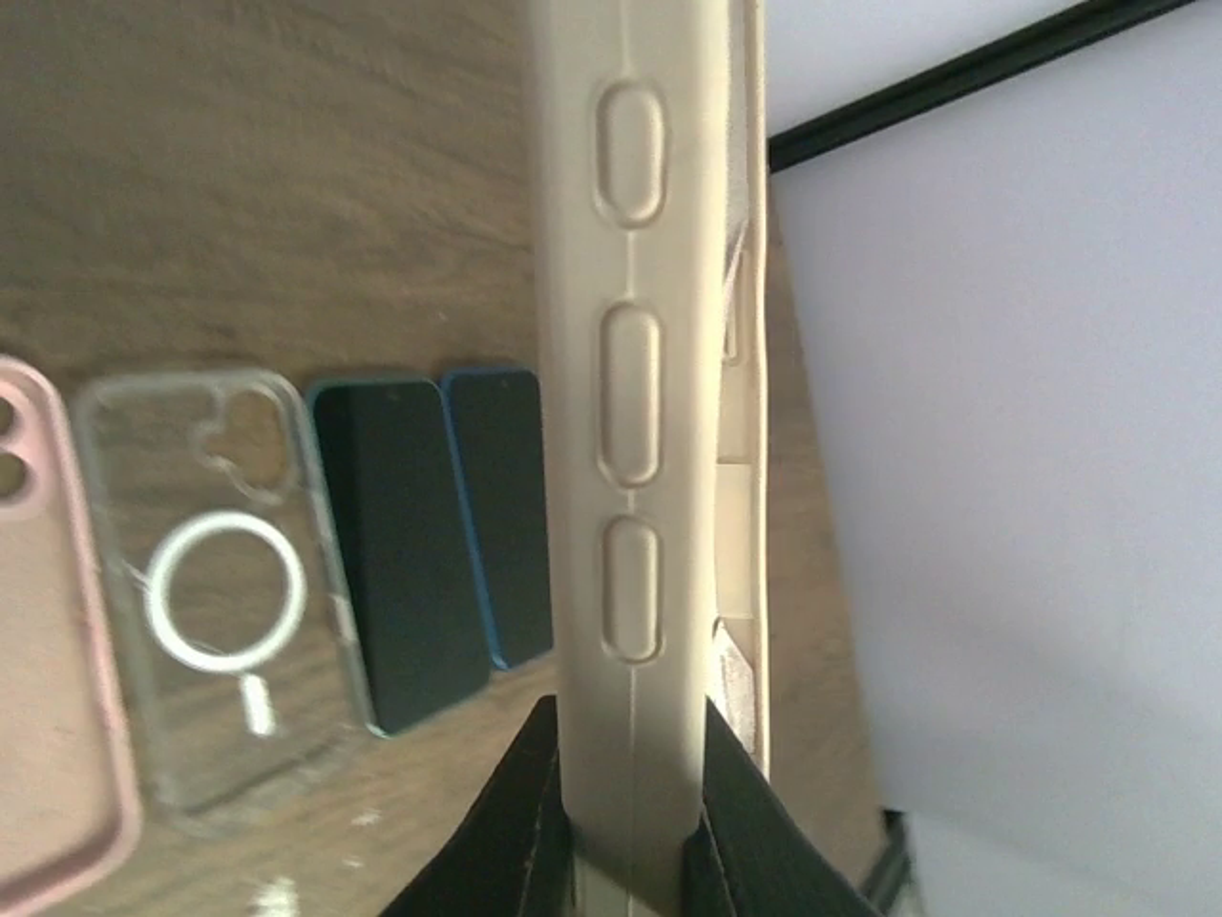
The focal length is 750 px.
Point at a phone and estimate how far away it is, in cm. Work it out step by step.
Position in the image: (379, 428)
Edges: (372, 380), (433, 713)
Apparent span = sqrt((433 - 372)**2 + (713 - 380)**2) = 339 px
True span ~ 14.5 cm
Depth = focal length * true span / apparent span = 750 * 14.5 / 339 = 32.1 cm
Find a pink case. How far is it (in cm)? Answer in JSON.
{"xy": [69, 801], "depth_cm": 21.5}
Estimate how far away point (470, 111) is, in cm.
41.4
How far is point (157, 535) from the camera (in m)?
0.247
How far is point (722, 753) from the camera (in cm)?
7.3
